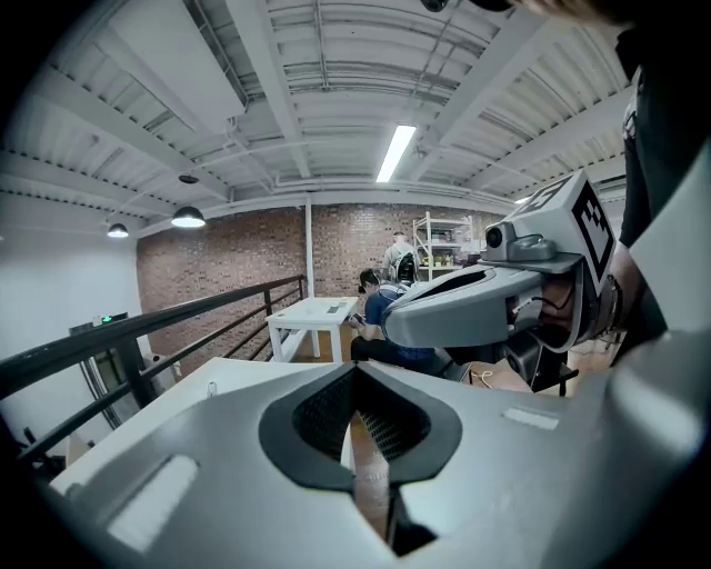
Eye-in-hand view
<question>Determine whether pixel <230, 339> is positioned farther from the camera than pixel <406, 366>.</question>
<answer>Yep.</answer>
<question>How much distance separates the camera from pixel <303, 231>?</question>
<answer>10.7 ft.</answer>
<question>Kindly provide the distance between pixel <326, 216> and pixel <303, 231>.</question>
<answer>1.8 ft.</answer>
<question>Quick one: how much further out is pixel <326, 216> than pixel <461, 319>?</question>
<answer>10.3 ft.</answer>
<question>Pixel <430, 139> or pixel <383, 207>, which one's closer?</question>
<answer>Pixel <430, 139>.</answer>
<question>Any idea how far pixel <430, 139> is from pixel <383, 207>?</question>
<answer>5.3 ft.</answer>
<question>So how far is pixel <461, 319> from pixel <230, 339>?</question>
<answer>15.2 ft.</answer>
